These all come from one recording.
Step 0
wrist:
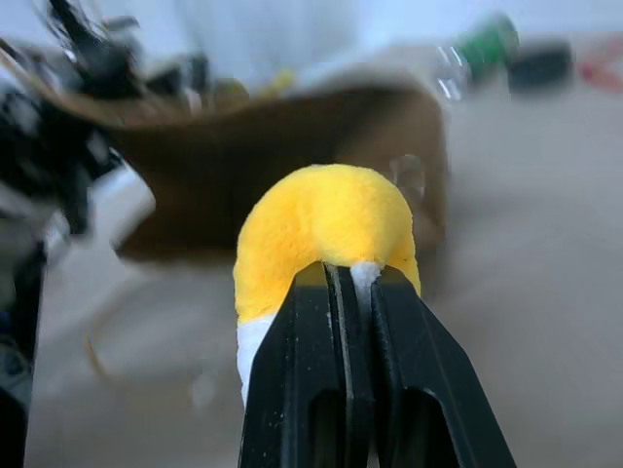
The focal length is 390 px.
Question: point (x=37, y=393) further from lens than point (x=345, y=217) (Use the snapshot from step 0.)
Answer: Yep.

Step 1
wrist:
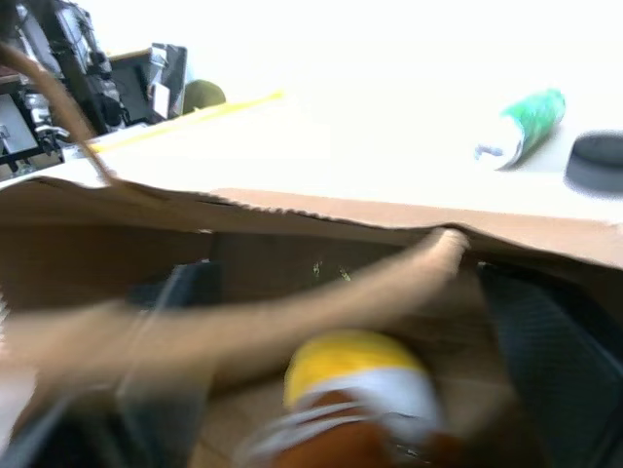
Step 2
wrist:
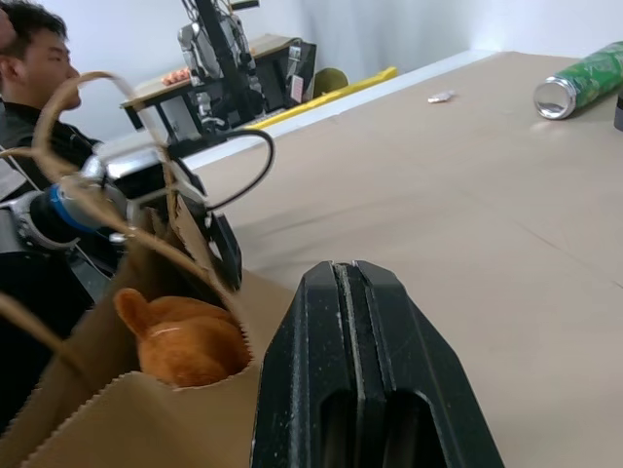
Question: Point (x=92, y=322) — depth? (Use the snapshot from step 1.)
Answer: 7.5 cm.

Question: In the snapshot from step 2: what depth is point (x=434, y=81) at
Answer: 75.4 cm.

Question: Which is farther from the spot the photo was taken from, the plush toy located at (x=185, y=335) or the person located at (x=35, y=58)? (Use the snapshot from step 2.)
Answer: The person.

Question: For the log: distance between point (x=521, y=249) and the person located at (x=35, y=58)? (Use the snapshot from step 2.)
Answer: 108.1 cm.

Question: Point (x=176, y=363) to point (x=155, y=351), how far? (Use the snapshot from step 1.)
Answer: 0.4 cm.

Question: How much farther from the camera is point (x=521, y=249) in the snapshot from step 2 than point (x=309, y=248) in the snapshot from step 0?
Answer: 21.0 cm.

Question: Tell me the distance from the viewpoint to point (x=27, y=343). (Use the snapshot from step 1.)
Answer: 7.8 cm.

